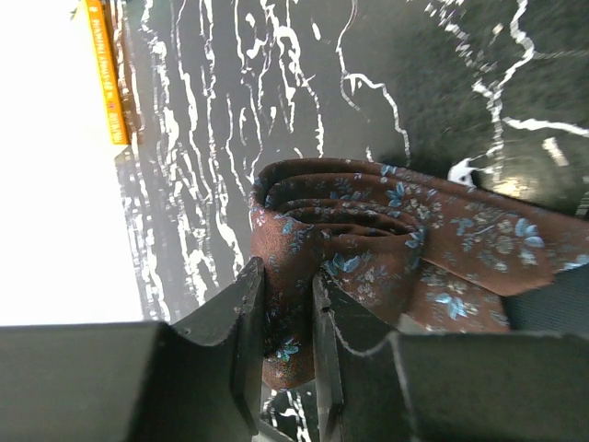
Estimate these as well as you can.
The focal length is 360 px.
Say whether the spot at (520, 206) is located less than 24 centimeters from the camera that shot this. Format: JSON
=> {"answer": true}
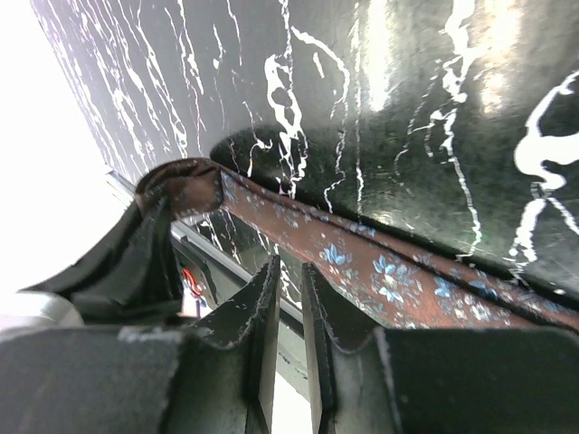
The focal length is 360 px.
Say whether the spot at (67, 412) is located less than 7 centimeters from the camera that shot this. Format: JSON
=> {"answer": true}
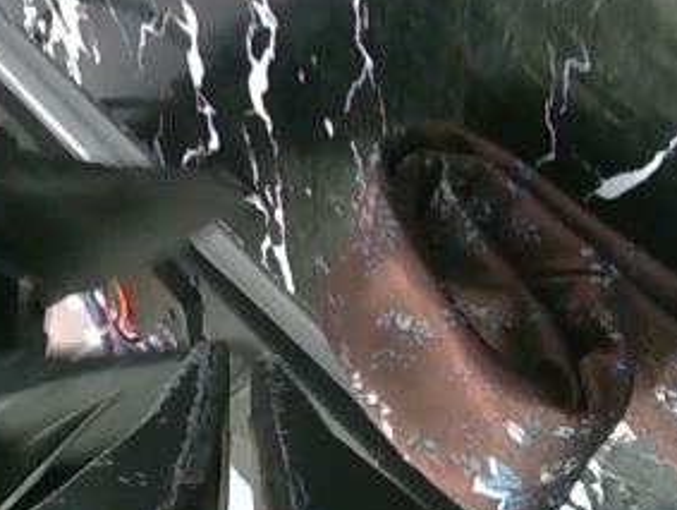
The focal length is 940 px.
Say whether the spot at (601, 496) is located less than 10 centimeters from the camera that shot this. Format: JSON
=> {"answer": false}
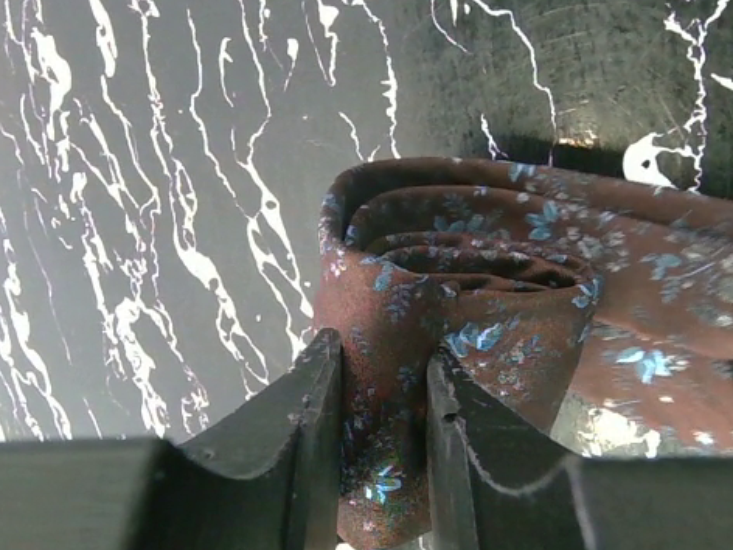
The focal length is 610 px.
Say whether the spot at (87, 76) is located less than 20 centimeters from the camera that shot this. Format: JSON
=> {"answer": false}
